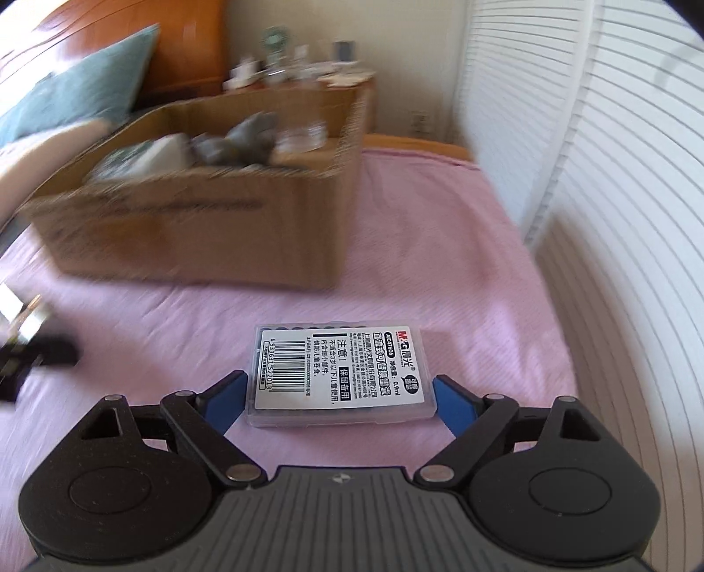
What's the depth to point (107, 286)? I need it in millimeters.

roughly 198 millimeters

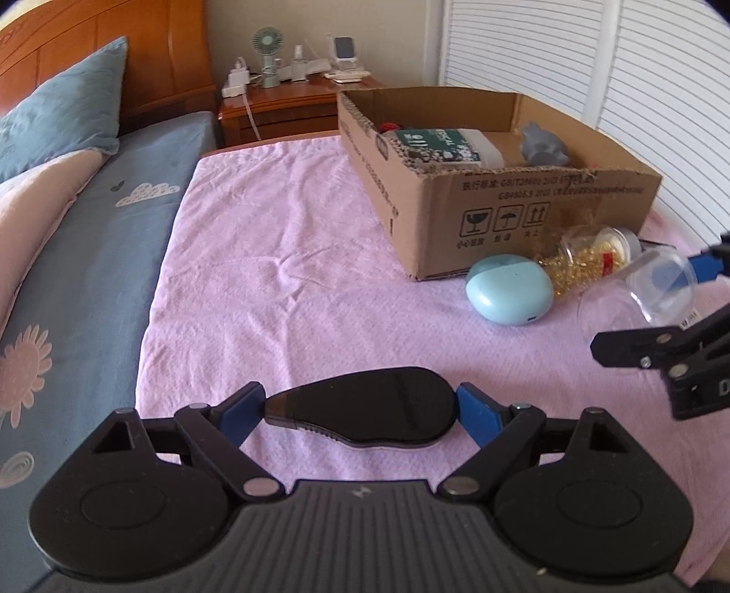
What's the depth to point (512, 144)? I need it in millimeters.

roughly 355 millimeters

